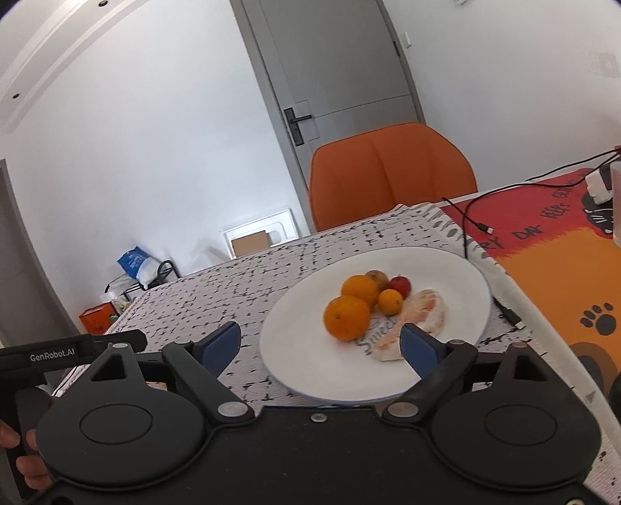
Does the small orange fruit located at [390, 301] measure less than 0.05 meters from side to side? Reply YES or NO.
YES.
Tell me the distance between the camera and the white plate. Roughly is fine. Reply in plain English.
The white plate sits about 0.27 meters away.
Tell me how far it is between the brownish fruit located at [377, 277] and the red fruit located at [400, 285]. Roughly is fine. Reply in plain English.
Straight line: 0.03 meters.
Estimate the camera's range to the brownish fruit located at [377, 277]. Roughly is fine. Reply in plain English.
Roughly 0.29 meters.
